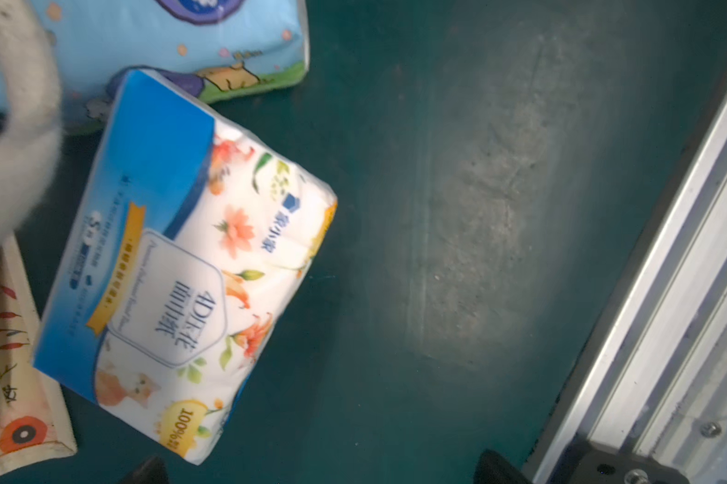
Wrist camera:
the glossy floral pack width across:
78 millimeters
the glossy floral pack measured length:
114 millimeters
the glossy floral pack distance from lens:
108 millimeters
